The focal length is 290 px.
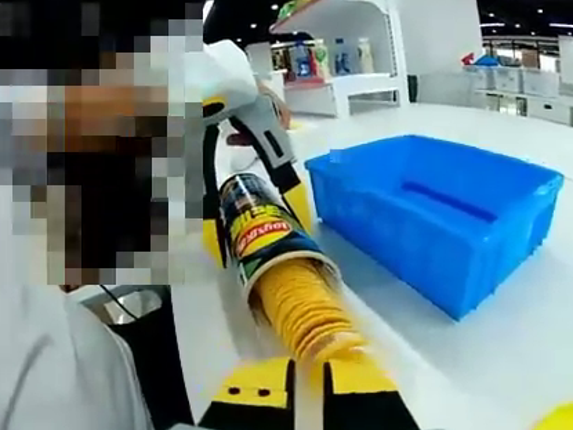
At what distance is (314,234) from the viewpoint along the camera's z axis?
32.7cm

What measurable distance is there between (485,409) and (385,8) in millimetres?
1367

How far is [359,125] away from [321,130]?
126 mm

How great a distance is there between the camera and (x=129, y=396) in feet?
0.656

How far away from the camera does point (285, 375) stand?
0.087 metres

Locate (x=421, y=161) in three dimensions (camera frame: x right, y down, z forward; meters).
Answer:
(0.177, -0.072, 0.352)

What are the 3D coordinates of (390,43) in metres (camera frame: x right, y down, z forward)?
(0.435, -0.759, 1.064)

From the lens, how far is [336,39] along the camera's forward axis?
1.310 m

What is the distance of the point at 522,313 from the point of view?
153 mm

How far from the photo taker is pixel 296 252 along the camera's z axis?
179 mm

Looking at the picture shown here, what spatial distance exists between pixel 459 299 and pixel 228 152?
2.542 ft

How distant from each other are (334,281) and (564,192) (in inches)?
14.78

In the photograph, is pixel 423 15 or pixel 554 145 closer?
pixel 554 145

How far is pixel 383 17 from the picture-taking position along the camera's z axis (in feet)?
3.332

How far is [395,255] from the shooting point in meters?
0.221

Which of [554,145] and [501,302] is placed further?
[554,145]

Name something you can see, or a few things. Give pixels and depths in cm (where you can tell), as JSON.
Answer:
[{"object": "can", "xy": [256, 239], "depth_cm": 20.3}, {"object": "blue box", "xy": [438, 216]}]
